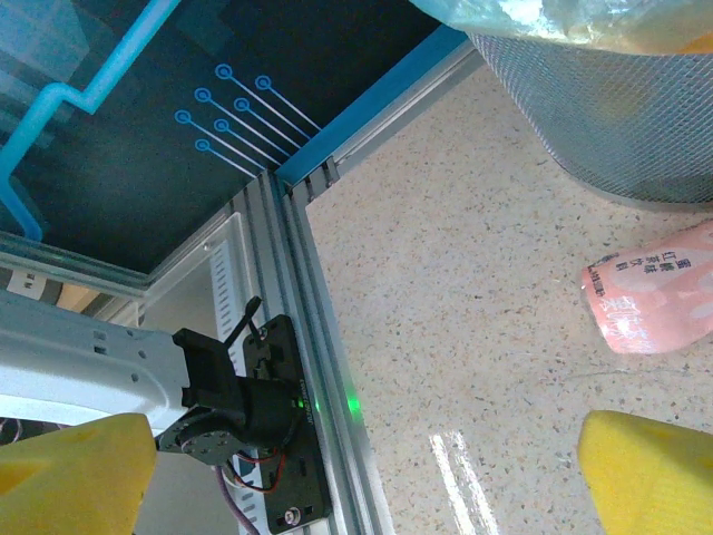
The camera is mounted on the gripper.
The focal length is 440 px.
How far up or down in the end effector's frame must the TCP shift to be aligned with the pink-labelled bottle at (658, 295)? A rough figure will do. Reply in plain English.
Go 4 centimetres down.

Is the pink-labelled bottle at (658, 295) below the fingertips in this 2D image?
No.

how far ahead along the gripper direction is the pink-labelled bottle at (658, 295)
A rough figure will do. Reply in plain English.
About 12 centimetres.

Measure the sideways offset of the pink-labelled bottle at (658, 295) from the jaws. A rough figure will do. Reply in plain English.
My estimate is 15 centimetres to the right.

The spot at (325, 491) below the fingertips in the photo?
Yes.

